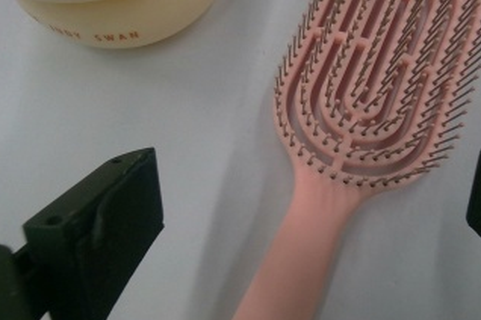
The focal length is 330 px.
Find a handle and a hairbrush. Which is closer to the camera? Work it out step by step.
Handle: pixel (279, 305), depth ≈ 10.9 cm
Hairbrush: pixel (380, 65), depth ≈ 13.5 cm
Depths: 10.9 < 13.5
Closer to the camera: handle
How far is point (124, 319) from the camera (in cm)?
13.5
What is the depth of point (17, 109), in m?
0.15
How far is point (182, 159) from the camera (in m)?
0.14
